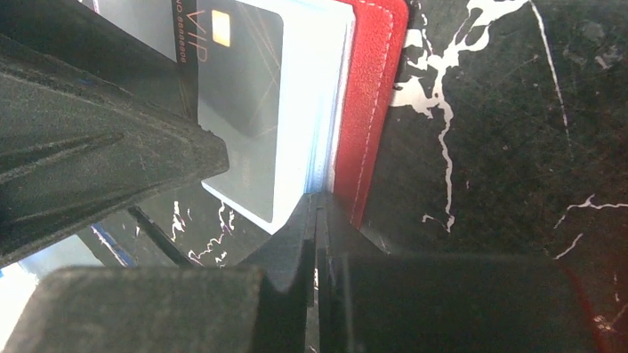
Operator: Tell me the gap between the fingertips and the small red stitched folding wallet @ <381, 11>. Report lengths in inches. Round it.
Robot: 3
